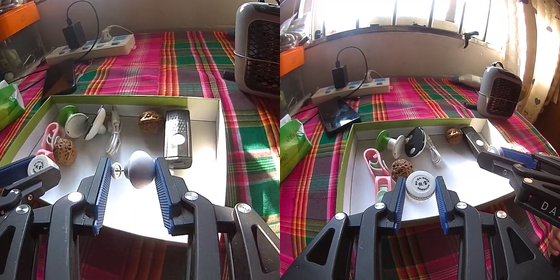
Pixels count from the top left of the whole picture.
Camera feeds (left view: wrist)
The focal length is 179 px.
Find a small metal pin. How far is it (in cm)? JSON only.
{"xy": [139, 173], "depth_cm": 10.6}
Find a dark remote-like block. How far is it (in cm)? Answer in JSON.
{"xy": [177, 138], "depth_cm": 16.9}
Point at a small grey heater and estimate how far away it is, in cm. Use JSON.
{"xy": [274, 51], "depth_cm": 15.6}
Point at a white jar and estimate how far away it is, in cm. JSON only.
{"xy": [39, 166], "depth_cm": 14.3}
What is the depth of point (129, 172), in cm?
10.8
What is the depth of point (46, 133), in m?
0.225
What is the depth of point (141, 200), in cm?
15.4
